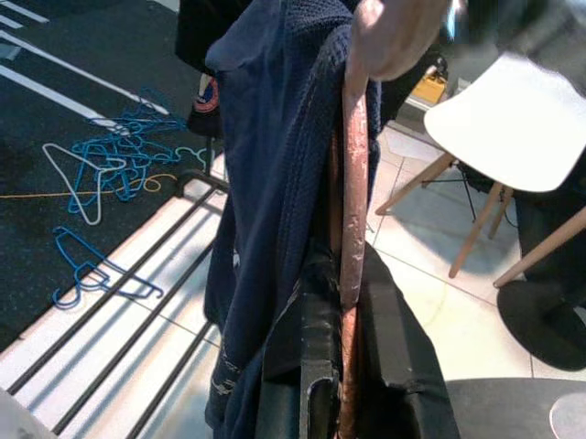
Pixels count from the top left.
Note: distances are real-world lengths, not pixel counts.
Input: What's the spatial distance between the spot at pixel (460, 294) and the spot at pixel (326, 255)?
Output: Around 133.6 cm.
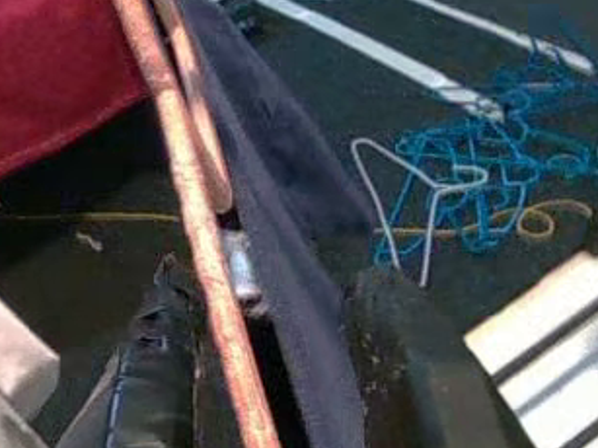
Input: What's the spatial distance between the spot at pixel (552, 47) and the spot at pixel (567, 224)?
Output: Around 43.5 cm.
